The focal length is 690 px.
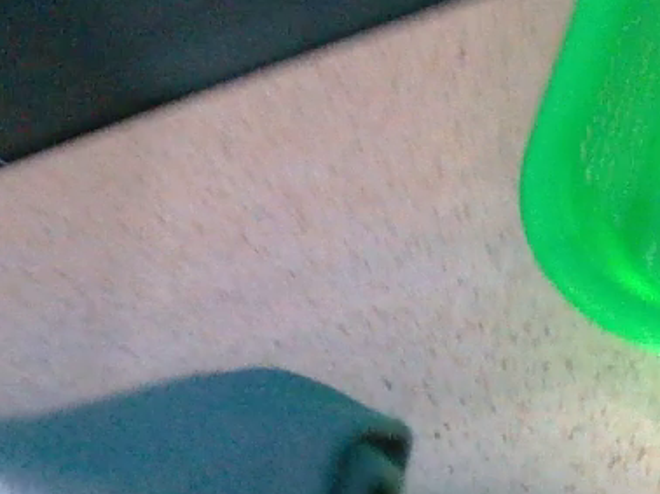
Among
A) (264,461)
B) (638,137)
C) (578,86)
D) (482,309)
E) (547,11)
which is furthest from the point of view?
(547,11)

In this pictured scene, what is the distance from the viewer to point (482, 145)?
37.5 centimetres

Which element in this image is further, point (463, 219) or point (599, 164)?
point (463, 219)

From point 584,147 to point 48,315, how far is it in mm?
364

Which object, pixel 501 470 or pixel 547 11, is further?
pixel 547 11

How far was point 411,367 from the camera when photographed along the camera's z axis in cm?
34.9

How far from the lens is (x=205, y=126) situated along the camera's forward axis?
1.521ft

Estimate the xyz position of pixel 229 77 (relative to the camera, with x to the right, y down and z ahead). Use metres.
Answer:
(-0.067, -0.112, 0.465)

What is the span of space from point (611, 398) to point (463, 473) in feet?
0.253

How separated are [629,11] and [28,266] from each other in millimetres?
410

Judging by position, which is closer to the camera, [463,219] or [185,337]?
[463,219]

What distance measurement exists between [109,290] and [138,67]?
5.74 inches

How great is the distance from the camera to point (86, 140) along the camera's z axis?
19.98 inches

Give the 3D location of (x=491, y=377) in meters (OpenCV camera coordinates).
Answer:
(0.079, 0.064, 0.330)

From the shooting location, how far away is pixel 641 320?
221 mm

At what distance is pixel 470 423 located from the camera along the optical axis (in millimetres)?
327

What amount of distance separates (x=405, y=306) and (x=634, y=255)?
4.50 inches

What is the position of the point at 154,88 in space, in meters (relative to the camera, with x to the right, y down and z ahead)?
(-0.118, -0.106, 0.470)

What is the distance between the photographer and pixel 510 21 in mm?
394

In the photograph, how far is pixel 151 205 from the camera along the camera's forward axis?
1.508ft

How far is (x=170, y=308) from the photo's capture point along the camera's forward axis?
42.5 cm

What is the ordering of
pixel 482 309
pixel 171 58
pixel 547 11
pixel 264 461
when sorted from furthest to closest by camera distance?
pixel 171 58 > pixel 547 11 > pixel 482 309 > pixel 264 461

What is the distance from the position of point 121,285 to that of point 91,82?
136mm
